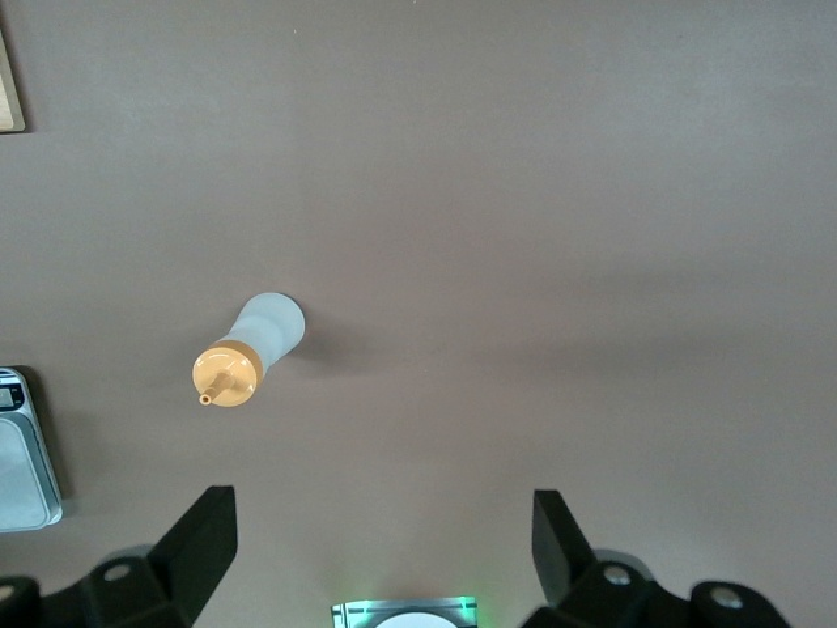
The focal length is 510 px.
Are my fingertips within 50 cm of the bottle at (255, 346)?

Yep.

